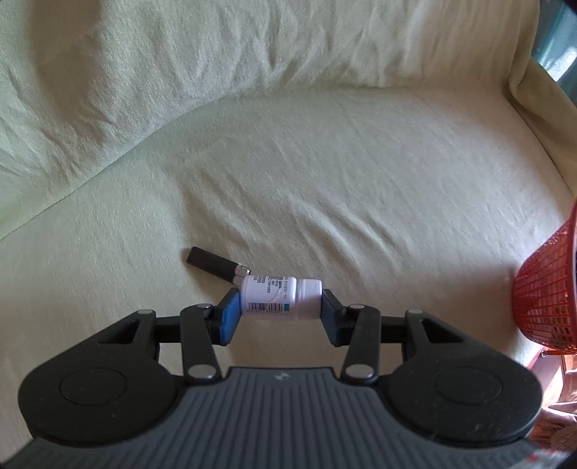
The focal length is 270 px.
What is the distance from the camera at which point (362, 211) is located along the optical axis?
1.016 feet

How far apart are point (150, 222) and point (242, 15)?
26.2 cm

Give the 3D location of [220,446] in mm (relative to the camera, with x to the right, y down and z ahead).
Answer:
(-12, 41, 38)

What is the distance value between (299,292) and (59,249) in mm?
342

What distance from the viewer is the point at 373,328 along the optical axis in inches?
3.32

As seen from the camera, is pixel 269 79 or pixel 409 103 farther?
pixel 409 103

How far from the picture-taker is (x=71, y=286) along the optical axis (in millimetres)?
259

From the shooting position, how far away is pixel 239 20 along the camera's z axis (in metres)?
0.205

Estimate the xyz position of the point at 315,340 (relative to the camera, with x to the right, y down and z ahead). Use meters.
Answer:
(0.035, 0.114, 0.260)

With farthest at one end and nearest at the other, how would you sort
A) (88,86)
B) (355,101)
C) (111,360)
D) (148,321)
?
(355,101), (88,86), (148,321), (111,360)

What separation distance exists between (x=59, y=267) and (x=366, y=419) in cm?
38.4

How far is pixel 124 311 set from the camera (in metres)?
0.261

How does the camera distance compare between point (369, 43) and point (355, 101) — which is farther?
point (355, 101)

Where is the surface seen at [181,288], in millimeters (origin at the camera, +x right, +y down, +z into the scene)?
(-111, 67, 284)

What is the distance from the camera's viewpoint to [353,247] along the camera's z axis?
29.3 centimetres

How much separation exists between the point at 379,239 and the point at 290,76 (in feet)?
0.799

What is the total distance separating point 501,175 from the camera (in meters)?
0.357

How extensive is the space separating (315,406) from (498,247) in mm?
401

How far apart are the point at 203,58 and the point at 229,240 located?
205 millimetres

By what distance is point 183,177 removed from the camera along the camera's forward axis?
34.1cm

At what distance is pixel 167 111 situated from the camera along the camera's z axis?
279 mm

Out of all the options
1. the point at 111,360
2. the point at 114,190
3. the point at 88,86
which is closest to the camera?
the point at 111,360

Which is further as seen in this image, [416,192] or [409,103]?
[409,103]
